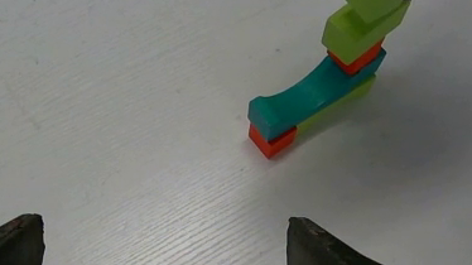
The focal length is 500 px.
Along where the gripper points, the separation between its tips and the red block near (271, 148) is 160 mm.
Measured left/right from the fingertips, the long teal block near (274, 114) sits 68 mm to the right.
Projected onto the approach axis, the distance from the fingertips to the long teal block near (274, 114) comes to 163 mm.
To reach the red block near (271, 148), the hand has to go right.
